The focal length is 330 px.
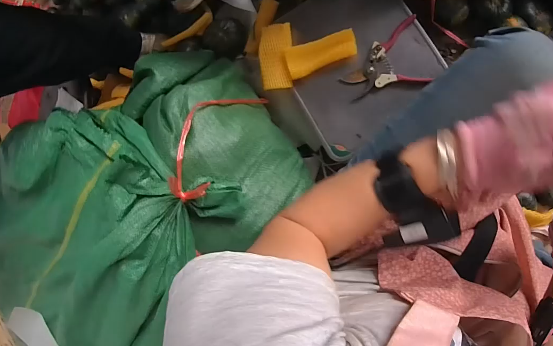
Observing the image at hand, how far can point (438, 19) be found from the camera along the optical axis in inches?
23.02

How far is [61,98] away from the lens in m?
0.717

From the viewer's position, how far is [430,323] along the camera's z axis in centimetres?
19.7

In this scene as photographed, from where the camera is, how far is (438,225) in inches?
9.80

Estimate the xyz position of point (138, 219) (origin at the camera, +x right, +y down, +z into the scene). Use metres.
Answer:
(-0.206, 0.069, 0.449)

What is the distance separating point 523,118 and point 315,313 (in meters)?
0.197

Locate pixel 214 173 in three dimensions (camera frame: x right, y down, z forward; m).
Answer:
(-0.104, 0.001, 0.545)

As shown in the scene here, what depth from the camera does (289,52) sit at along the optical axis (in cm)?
61.5

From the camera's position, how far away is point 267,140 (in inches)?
24.19

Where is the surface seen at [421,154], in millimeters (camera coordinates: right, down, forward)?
(116, -15, 245)

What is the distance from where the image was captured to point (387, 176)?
0.857 feet

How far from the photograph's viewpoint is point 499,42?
0.252 m

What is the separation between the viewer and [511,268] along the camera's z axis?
0.335 metres
